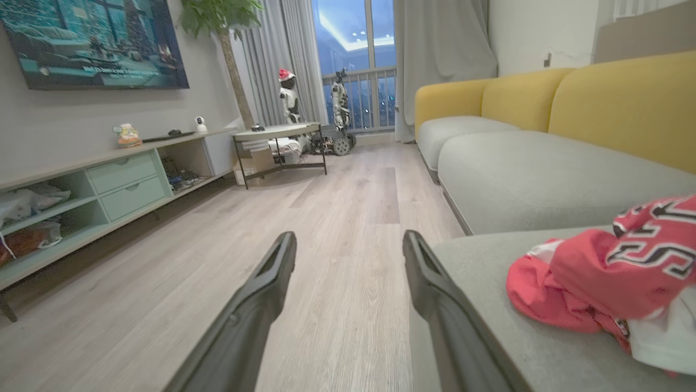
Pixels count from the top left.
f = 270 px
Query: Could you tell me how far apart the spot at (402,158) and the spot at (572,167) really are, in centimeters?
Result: approx. 190.8 cm
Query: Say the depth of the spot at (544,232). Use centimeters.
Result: approx. 49.1 cm
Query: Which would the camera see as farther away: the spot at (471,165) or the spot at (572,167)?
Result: the spot at (471,165)
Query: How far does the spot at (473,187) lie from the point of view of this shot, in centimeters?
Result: approx. 98.2 cm
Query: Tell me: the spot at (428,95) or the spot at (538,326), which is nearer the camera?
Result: the spot at (538,326)
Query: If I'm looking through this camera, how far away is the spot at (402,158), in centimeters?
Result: approx. 267.7 cm
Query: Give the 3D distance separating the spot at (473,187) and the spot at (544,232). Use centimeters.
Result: approx. 51.2 cm
